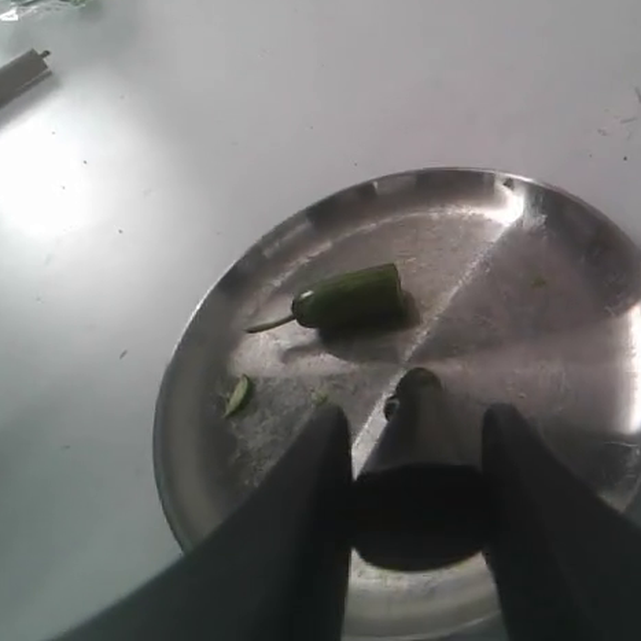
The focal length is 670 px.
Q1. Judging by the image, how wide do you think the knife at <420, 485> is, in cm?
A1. Around 2.3 cm, I'd say.

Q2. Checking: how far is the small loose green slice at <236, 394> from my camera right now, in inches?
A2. Maybe 13.6 in.

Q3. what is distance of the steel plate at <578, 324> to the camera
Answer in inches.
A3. Approximately 12.8 in.

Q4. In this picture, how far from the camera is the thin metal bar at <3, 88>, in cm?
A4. 63.6 cm or so.

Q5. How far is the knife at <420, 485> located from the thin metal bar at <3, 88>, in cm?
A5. Straight line: 68.0 cm.

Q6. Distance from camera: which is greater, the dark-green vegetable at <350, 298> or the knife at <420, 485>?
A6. I'd go with the dark-green vegetable.

